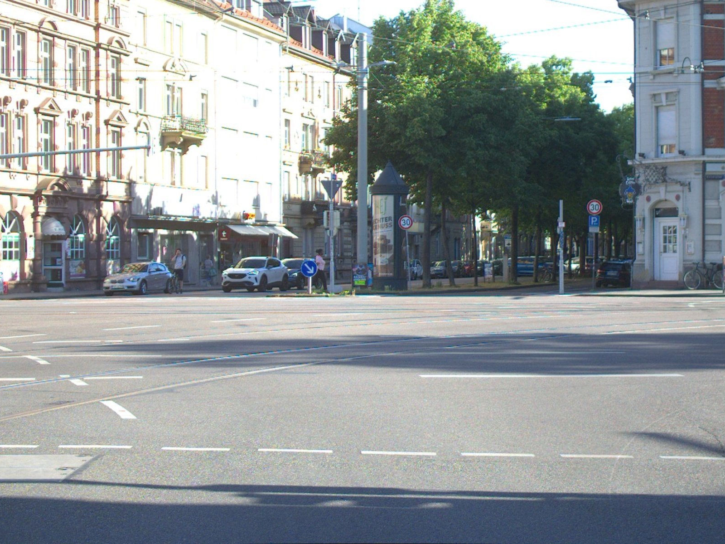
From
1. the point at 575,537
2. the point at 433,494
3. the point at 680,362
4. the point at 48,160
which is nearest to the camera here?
the point at 575,537

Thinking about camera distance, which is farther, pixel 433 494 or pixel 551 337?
pixel 551 337

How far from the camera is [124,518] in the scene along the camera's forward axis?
8.35 m

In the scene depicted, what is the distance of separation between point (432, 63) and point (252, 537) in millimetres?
61291

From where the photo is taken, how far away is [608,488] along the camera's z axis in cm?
966

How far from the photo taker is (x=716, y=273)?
57.3 meters

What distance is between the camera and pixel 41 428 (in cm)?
1204

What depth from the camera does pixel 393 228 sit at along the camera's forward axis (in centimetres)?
6522

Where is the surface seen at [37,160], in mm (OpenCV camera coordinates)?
(-14040, -4794, 67159)

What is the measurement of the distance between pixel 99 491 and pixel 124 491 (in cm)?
31

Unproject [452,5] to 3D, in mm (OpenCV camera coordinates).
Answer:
(4102, -12015, 70516)

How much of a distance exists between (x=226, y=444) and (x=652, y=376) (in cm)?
743

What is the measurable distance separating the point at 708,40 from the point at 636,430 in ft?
155

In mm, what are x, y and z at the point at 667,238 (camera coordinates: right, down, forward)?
(11640, -1262, 59300)

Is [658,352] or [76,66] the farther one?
[76,66]

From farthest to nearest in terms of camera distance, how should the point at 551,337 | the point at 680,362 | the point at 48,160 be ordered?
the point at 48,160 > the point at 551,337 > the point at 680,362

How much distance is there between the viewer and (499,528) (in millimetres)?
8296

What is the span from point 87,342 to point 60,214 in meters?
47.2

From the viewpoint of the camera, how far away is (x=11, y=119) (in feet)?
211

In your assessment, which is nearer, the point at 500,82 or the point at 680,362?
the point at 680,362

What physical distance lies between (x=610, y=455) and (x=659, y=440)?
1020 mm

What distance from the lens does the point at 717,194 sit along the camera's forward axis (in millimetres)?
57490

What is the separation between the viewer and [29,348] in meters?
21.1
